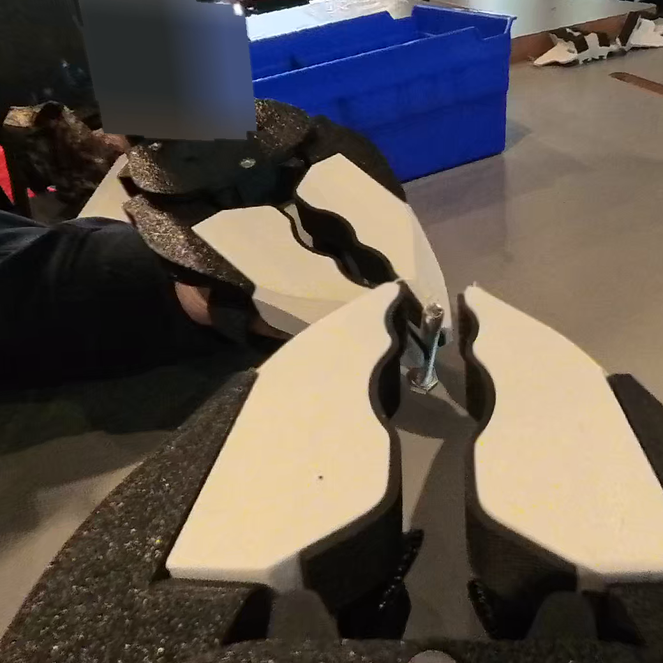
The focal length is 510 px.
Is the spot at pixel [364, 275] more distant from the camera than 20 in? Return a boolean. false
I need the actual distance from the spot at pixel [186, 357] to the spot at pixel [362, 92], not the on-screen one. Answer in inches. roughly 8.9 in
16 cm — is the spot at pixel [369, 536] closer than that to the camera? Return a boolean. true
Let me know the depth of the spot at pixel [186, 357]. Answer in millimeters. roughly 303 mm
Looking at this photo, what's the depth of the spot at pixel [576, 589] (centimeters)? roughly 5.8 cm
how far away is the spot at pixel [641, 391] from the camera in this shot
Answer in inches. roughly 3.2 in
